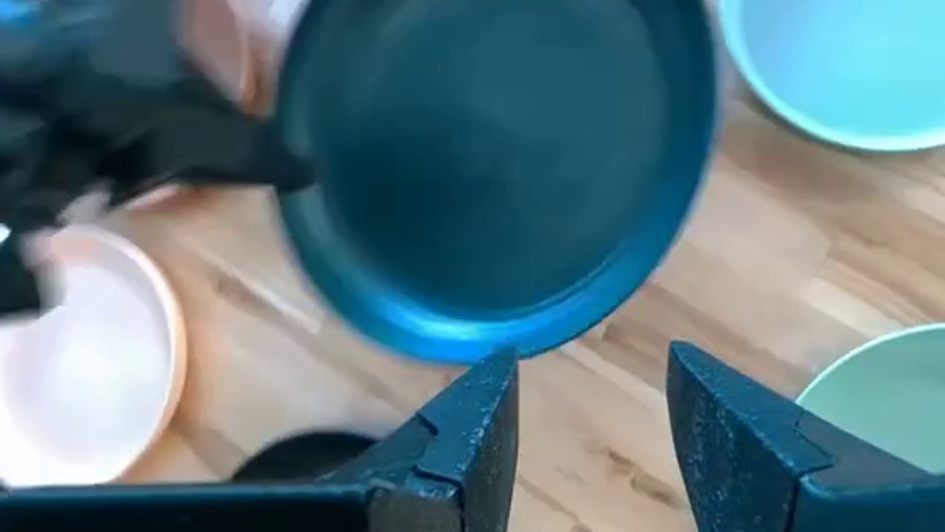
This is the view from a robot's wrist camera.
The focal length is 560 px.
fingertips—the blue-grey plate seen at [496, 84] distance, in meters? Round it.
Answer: approximately 0.17 meters
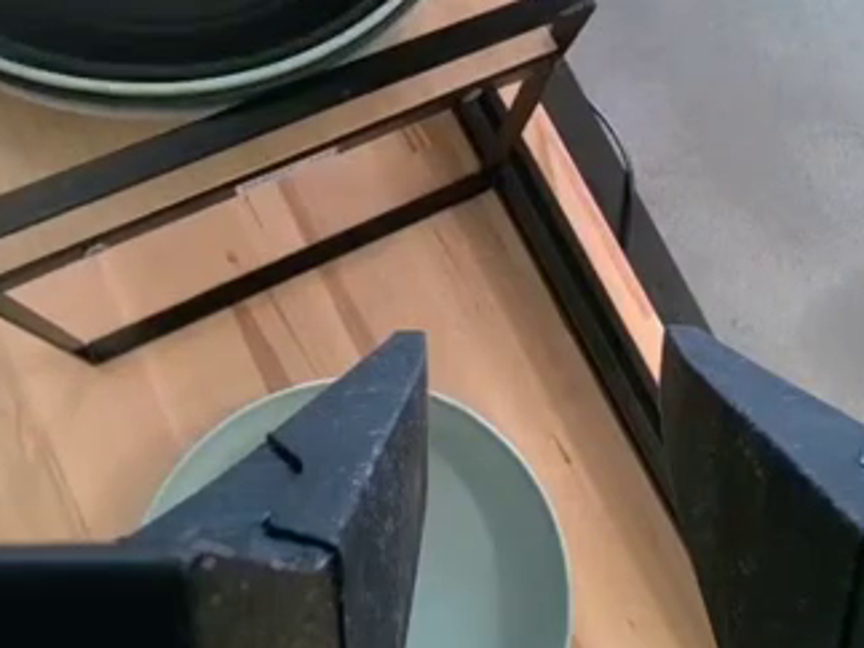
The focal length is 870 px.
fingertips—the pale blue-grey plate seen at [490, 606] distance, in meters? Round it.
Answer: approximately 0.32 meters
